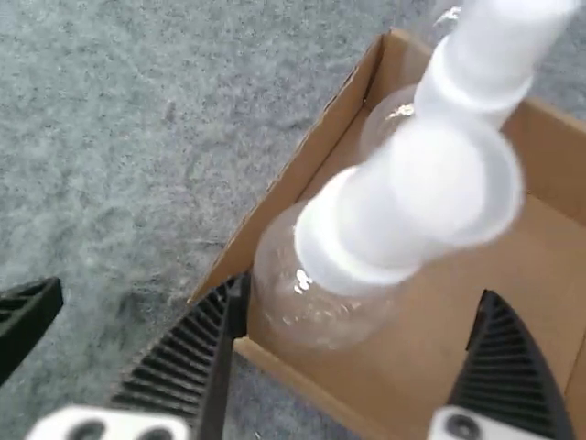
Depth estimate for the surface at (168, 424), please. Measure in mm.
approx. 74 mm
From this vantage point, how far off is the surface at (42, 117)? Measure in mm.
approx. 216 mm
How far does the camera sit from the surface at (89, 121)? Measure in mm.
approx. 218 mm
How far off is the surface at (115, 175) from the surface at (168, 424)? Measure in mm.
approx. 162 mm
Let me know the depth of the surface at (420, 100). Measure in mm.
approx. 106 mm
Compute the depth of the surface at (532, 36) in camera coordinates. Measure in mm.
approx. 77 mm
